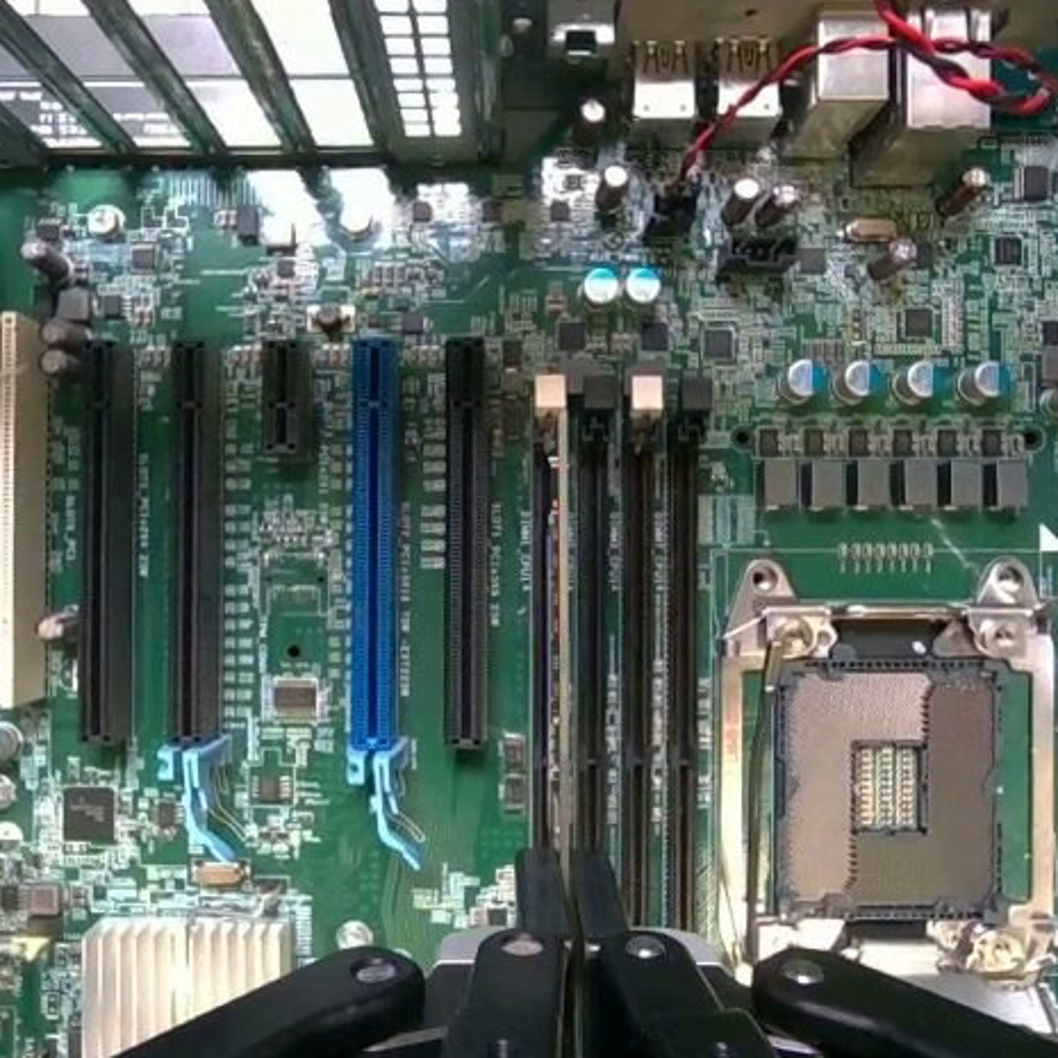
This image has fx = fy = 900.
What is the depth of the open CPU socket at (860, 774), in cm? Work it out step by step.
Real span ≈ 7.7 cm
Edge pixels: (717, 776), (1054, 773)
Span in pixels = √((1054 - 717)² + (776 - 773)²) = 337 px
Depth = focal length · real span / span in pixels = 900 · 7.7 / 337 = 20.6 cm
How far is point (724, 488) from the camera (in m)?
0.205
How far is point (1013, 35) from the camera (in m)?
0.185
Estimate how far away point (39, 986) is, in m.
0.204
